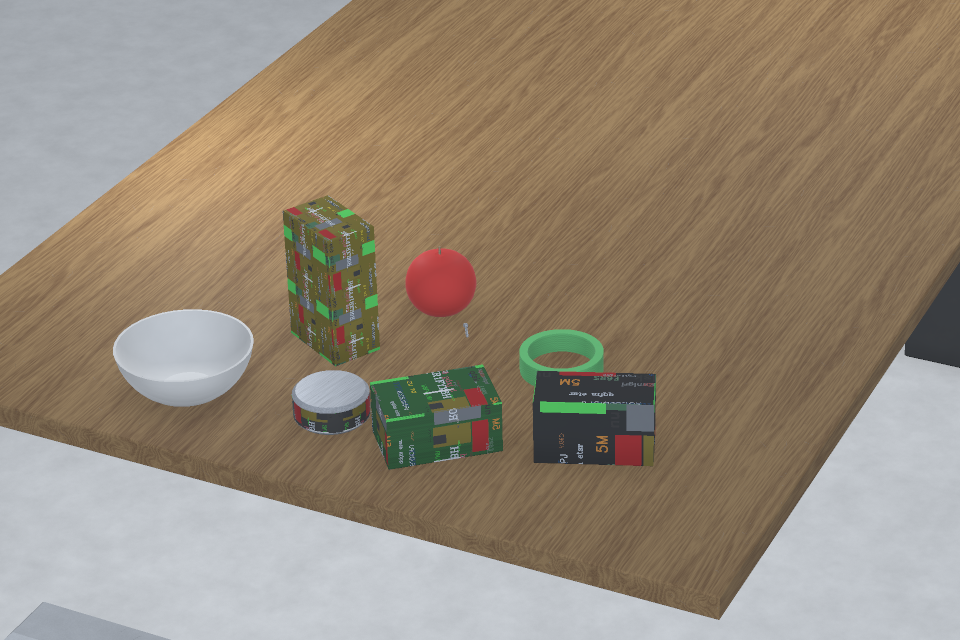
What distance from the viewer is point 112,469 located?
4003 mm

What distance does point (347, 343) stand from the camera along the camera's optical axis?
2980 millimetres

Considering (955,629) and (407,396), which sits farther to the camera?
(955,629)

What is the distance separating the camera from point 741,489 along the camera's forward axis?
275.5cm

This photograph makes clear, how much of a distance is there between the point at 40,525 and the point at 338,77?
817mm

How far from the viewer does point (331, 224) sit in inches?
115.62

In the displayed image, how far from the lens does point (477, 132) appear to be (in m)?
3.484

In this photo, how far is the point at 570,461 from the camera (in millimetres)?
2801

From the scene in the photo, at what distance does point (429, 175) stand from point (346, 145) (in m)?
0.143

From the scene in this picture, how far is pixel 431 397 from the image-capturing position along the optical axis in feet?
9.202

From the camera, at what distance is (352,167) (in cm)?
340.6

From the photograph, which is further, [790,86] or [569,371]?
[790,86]

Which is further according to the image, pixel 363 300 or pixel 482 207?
pixel 482 207

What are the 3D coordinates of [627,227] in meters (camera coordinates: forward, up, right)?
(3.250, 0.114, 0.182)

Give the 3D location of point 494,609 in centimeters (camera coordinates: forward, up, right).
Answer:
(367.8, -40.4, 2.0)

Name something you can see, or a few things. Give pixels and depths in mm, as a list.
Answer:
- box (594, 418): 2771 mm

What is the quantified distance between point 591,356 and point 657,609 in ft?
2.585

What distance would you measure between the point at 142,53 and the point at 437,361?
2.457 meters
